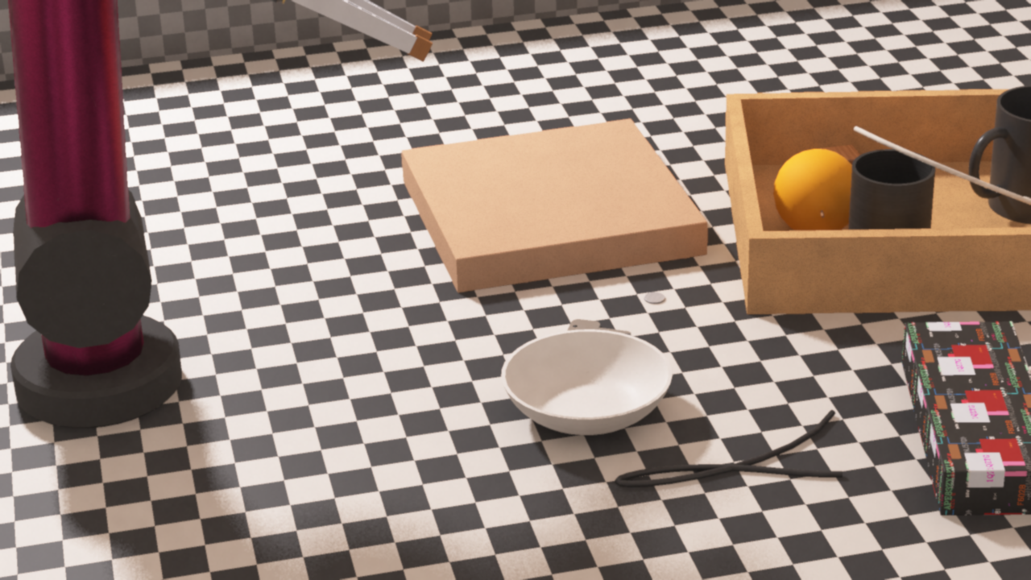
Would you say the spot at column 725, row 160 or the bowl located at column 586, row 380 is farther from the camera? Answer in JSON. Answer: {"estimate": "spot at column 725, row 160"}
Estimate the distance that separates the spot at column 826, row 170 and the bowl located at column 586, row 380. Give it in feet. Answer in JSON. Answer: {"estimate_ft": 1.1}
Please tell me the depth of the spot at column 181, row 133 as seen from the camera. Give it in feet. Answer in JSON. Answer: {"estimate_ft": 7.4}
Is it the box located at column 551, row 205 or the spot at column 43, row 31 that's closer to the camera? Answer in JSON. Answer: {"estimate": "spot at column 43, row 31"}
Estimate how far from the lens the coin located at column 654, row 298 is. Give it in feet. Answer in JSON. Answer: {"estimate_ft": 6.3}
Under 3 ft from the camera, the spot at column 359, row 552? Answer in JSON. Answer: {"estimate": false}
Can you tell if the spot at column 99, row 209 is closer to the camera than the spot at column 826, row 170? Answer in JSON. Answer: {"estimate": true}
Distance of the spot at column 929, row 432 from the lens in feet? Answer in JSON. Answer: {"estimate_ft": 5.5}
